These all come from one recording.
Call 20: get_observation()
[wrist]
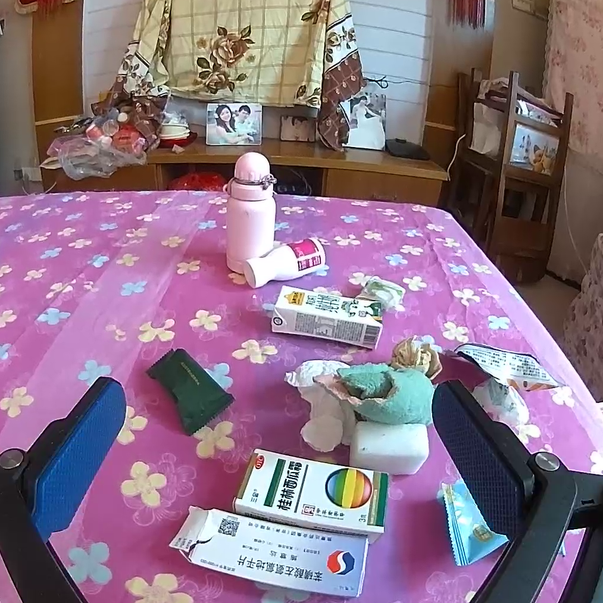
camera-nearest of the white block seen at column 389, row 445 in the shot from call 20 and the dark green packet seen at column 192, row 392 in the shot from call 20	white block
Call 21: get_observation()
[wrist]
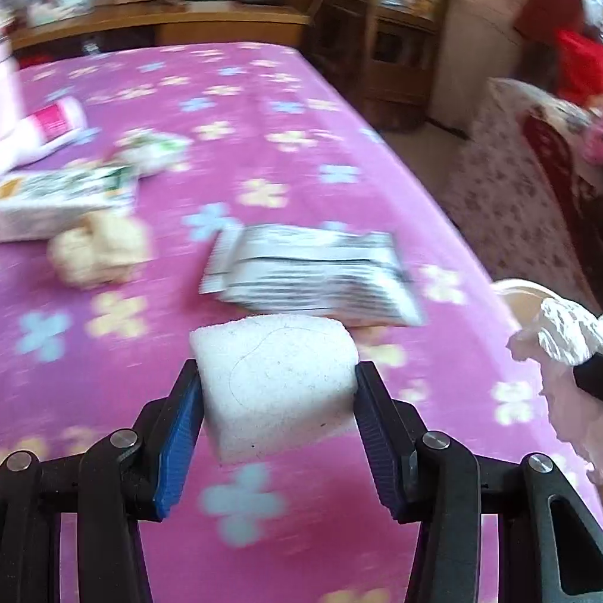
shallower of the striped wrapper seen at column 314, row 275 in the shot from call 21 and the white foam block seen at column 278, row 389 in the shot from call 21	white foam block
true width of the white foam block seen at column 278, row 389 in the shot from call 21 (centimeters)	4.8
